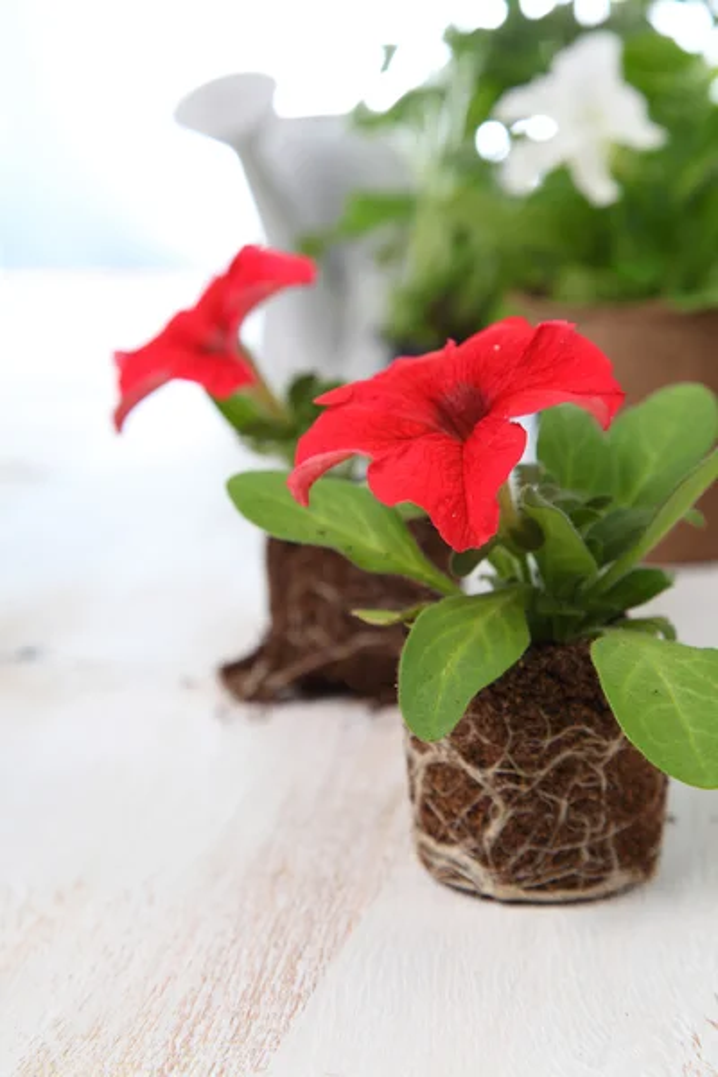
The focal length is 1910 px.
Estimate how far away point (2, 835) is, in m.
0.502
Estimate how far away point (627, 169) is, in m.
0.708
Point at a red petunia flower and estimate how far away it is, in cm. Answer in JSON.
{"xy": [455, 422], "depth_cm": 41.2}
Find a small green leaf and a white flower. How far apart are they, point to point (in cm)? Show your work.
Small green leaf: pixel (336, 525), depth ≈ 45.7 cm
White flower: pixel (578, 119), depth ≈ 67.0 cm
Difference in the image plane ≈ 16.6 cm
Depth difference = 67.0 - 45.7 = 21.3 cm
Straight-line distance = √(difference in the image plane² + depth difference²) = √(16.6² + 21.3²) = 27.0 cm
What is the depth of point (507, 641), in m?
0.419
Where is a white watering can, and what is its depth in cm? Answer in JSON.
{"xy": [306, 207], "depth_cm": 76.5}
